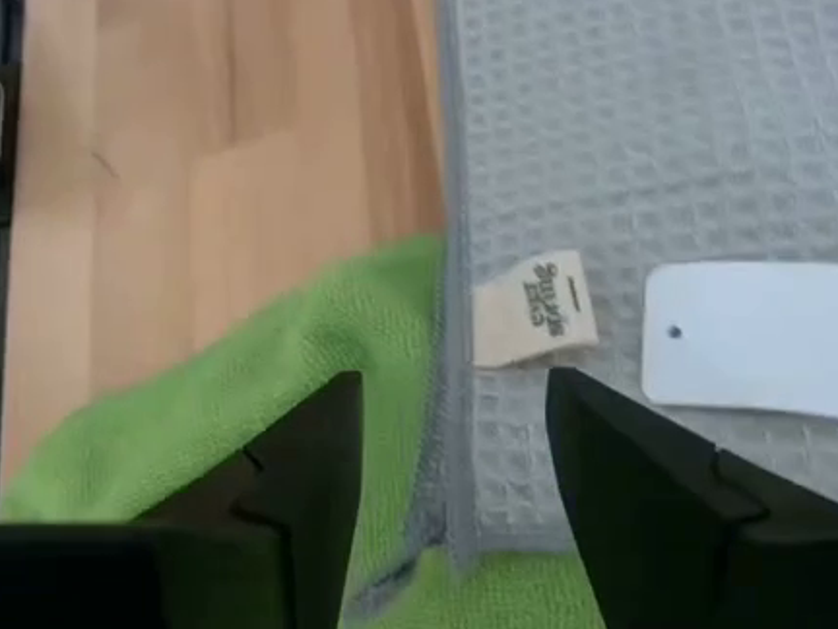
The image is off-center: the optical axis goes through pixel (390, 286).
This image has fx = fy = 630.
> What move, in centimeters along the camera axes (x right, y down, z forward), would bring the gripper's fingertips exactly to the smooth white card tag?
[8.3, -0.5, 4.4]
> what's the x/y/z offset of the small cloth label from the fingertips in centimeters? camera axes: x right, y down, z forward
[2.9, -1.3, 6.6]
